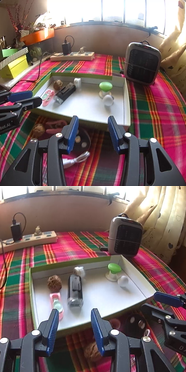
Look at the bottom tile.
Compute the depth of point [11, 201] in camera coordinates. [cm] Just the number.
31.6
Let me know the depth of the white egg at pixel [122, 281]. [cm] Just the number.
24.2
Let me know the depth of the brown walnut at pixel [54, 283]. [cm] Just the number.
19.3
